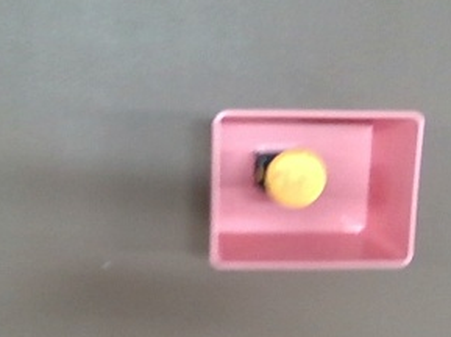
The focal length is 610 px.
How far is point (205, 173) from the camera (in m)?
0.479
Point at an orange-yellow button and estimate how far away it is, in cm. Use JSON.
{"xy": [294, 183], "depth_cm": 39.7}
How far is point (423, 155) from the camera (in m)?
0.486
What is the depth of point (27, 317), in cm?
49.0
